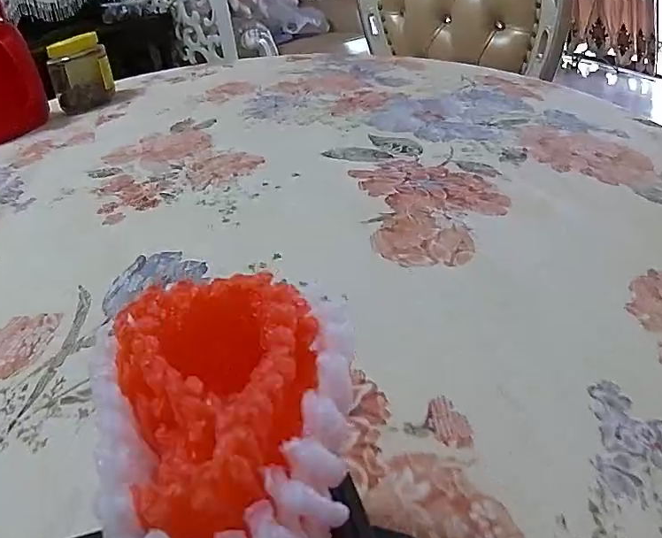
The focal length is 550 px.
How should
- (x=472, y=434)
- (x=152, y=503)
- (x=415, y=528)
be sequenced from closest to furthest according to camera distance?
(x=152, y=503)
(x=415, y=528)
(x=472, y=434)

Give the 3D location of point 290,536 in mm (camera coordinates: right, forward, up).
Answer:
(-5, 77, -41)

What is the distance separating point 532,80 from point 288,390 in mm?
666

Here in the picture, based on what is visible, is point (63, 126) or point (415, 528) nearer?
point (415, 528)

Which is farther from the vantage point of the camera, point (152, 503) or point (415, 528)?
point (415, 528)

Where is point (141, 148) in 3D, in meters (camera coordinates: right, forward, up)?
(-0.183, 0.512, 0.125)

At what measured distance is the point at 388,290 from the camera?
10.44 inches

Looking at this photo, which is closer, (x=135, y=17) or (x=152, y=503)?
(x=152, y=503)

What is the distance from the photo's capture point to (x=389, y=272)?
279 mm

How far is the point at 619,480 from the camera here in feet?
0.529

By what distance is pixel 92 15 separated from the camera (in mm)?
2246

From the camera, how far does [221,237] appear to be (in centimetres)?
32.7

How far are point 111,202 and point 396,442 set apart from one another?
31.2 centimetres

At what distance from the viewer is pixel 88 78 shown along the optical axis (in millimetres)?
696

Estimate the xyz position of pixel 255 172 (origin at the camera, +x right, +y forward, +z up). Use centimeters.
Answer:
(-5.6, 41.3, 7.4)

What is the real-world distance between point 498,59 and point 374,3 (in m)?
0.366

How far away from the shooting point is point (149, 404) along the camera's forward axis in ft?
0.296

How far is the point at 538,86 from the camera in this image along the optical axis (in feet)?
2.018

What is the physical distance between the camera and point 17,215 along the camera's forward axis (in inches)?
16.10

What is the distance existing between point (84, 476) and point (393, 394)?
0.122 meters

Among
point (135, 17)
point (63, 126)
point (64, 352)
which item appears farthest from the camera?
point (135, 17)

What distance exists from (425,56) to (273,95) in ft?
2.234

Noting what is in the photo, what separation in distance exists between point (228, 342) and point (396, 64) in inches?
27.59
